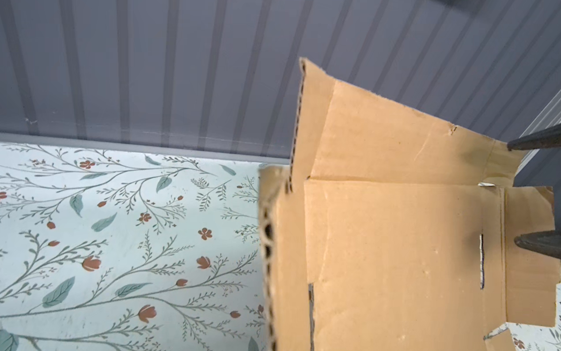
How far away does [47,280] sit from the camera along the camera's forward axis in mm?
253

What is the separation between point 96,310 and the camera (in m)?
0.25

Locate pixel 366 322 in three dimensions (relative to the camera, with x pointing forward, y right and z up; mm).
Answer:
(168, 50, -80)

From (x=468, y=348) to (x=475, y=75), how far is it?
1.675ft

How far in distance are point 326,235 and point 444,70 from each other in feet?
1.71

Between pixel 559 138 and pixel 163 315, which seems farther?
pixel 163 315

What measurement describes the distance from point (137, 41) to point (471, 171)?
1.295ft

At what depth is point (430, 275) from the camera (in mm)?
212

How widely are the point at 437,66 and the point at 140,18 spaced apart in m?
0.48

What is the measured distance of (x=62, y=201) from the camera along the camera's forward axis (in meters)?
0.32

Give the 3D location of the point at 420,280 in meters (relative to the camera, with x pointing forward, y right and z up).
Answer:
(0.204, 0.097, -0.069)

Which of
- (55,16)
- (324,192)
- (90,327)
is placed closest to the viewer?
(324,192)

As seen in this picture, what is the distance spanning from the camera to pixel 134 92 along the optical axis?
0.42 metres

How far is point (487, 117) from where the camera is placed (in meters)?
0.67

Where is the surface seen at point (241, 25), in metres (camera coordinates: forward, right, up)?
(0.415, -0.052, 0.183)

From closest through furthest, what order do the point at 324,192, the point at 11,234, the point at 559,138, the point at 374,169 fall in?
the point at 324,192, the point at 374,169, the point at 559,138, the point at 11,234

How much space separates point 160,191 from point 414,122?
0.31 metres

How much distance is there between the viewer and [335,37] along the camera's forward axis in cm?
46.2

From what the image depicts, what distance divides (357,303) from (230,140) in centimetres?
39.0

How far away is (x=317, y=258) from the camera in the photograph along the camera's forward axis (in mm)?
149

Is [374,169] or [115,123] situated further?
[115,123]

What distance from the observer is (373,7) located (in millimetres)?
452

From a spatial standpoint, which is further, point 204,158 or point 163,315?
point 204,158
